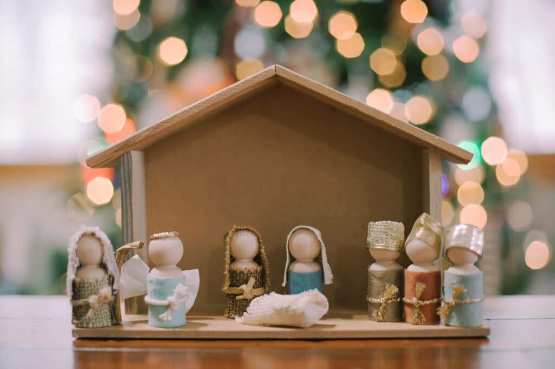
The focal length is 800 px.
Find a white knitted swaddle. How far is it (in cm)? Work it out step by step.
Position in the image: (286, 309)
Edge pixels: (235, 318), (328, 305)
Apparent size = √((328 - 235)² + (318 - 305)²) = 94 px
True size ≈ 5.7 cm
Depth = focal length × true size / apparent size = 800 × 5.7 / 94 = 48.5 cm
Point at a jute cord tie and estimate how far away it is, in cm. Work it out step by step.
Position in the image: (455, 302)
Edge pixels: (437, 312), (482, 296)
Apparent size = √((482 - 437)² + (312 - 296)²) = 48 px
True size ≈ 2.8 cm
Depth = focal length × true size / apparent size = 800 × 2.8 / 48 = 46.7 cm
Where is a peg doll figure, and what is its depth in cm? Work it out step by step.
Position in the image: (423, 272)
Edge pixels: (420, 323), (426, 213)
Apparent size = √((426 - 420)² + (323 - 213)²) = 110 px
True size ≈ 6.7 cm
Depth = focal length × true size / apparent size = 800 × 6.7 / 110 = 48.7 cm
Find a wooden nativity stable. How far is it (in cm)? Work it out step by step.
Position in the image: (278, 179)
Edge pixels: (90, 165), (470, 157)
Apparent size = √((470 - 90)² + (165 - 157)²) = 380 px
True size ≈ 26.4 cm
Depth = focal length × true size / apparent size = 800 × 26.4 / 380 = 55.6 cm
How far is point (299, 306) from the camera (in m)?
0.481
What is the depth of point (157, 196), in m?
0.560
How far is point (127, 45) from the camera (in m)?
0.729
